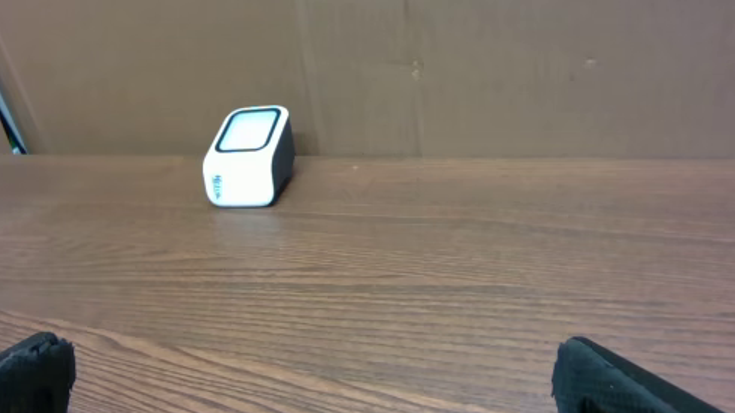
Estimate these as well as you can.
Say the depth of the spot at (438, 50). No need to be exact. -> about 58 cm
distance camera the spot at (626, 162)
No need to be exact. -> about 57 cm
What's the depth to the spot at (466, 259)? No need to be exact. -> about 44 cm
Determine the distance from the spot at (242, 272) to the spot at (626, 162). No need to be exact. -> about 44 cm
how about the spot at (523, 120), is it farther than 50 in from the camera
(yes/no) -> no
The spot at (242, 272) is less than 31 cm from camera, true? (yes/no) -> no
